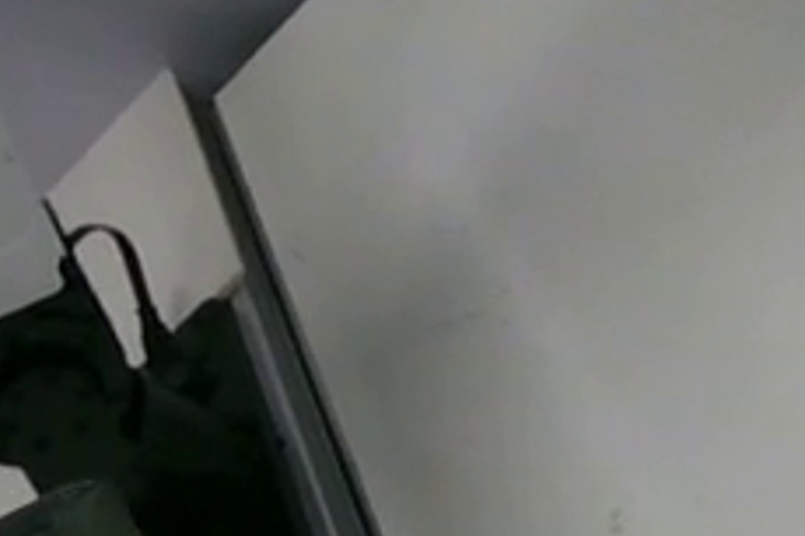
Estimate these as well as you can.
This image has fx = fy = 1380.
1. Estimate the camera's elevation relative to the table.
roughly 34.4 cm
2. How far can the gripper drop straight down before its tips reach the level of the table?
roughly 23.6 cm
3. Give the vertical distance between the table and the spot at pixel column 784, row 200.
roughly 0.0 cm
